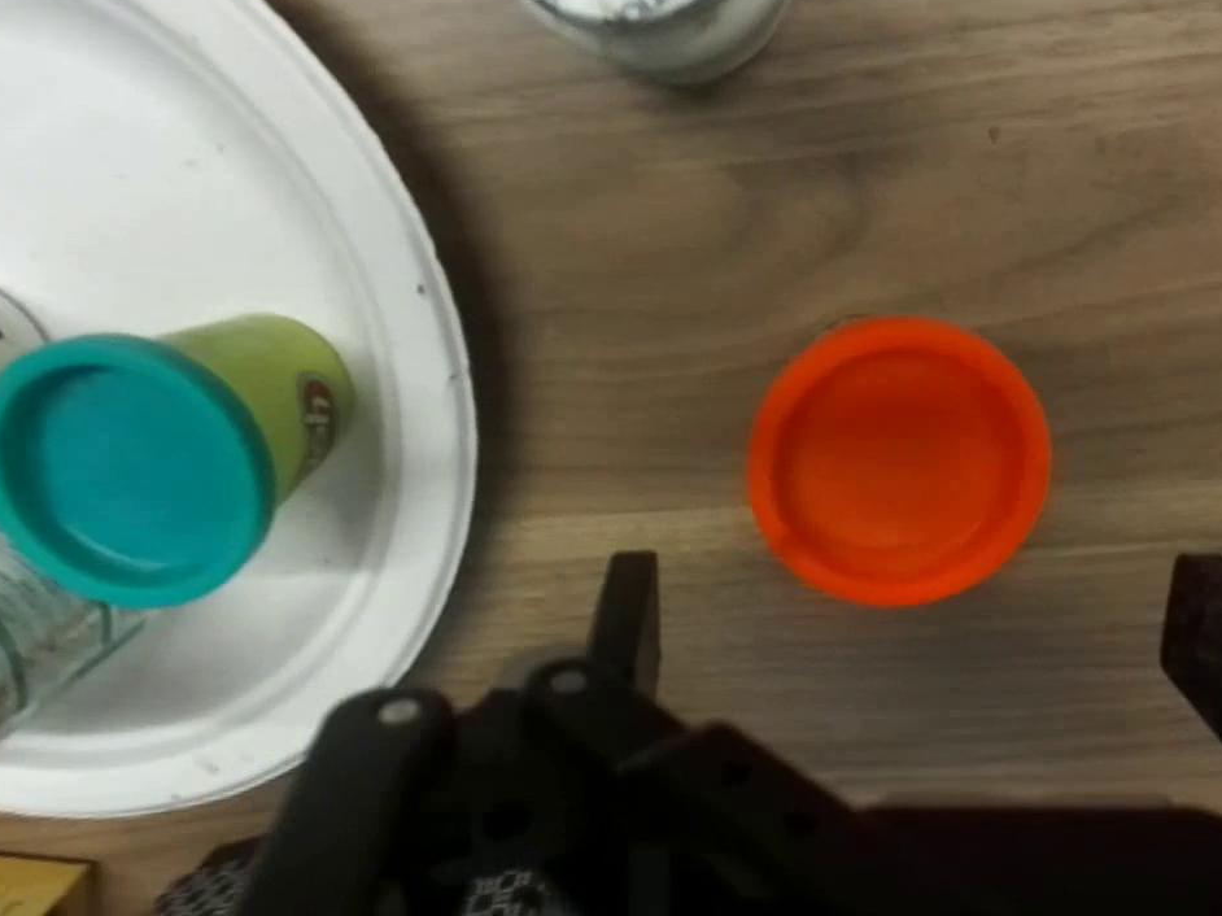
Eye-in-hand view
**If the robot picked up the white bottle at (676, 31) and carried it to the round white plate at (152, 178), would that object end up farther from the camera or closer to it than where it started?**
farther

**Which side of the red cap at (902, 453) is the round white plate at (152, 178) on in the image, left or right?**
left

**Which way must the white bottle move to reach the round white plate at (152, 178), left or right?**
left

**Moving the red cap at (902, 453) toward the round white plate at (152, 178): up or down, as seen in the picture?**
up

